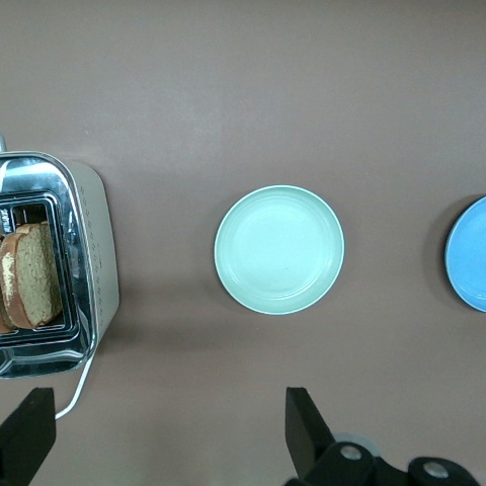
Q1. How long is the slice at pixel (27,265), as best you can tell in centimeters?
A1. Estimated 10.6cm.

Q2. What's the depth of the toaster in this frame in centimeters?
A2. The camera is 40.7cm from the toaster.

